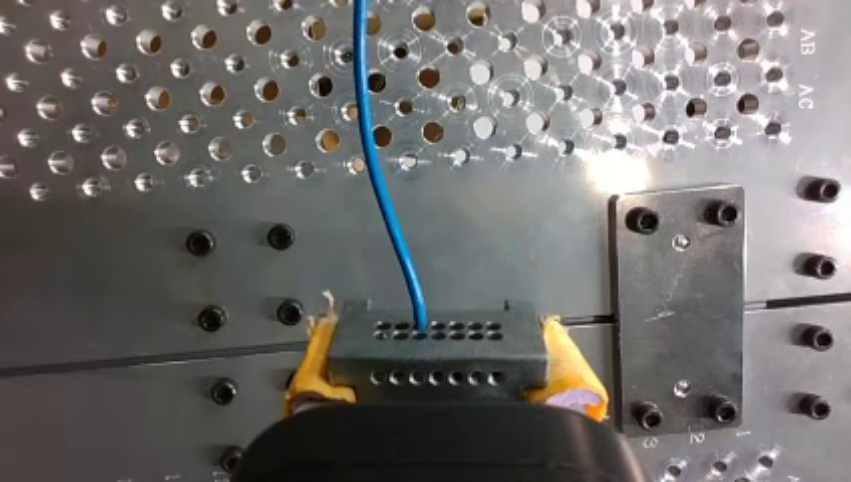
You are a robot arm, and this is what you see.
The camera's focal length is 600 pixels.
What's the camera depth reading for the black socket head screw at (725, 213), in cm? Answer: around 23.3 centimeters
